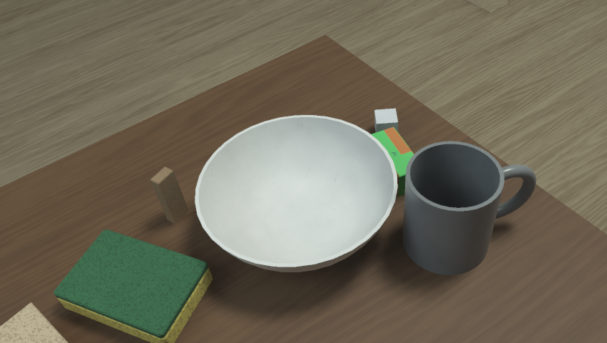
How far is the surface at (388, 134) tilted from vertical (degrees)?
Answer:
90 deg.
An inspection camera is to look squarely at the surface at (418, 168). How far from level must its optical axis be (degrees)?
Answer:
0 deg.
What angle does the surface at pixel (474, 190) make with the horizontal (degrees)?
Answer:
90 deg.
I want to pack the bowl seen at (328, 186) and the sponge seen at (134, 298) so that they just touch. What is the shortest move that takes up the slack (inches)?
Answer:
0.8 inches.
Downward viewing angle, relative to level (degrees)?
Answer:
46 deg.
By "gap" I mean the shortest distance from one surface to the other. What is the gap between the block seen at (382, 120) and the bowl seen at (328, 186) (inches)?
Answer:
2.0 inches.
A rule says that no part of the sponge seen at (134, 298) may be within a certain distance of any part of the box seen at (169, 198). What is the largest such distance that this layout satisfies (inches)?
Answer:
1.5 inches.
